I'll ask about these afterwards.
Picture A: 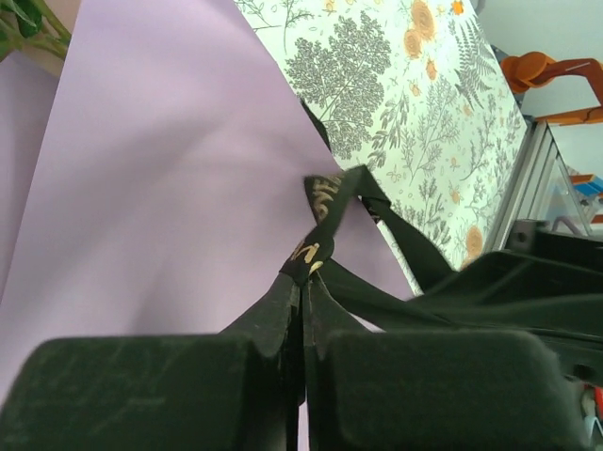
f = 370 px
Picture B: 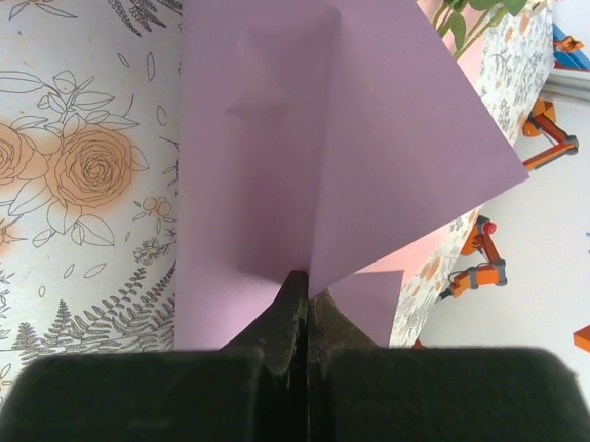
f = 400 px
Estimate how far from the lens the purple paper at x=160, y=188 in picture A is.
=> The camera is 22.0 cm from the purple paper at x=160, y=188 in picture A.
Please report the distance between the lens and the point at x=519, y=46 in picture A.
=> That's 55.4 cm.
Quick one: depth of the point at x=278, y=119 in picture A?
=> The point at x=278, y=119 in picture A sits about 26.9 cm away.
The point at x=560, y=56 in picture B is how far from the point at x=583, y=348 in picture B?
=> That's roughly 53.7 cm.
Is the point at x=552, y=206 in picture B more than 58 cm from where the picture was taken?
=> Yes
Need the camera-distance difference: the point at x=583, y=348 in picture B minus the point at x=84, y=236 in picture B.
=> by 50.0 cm
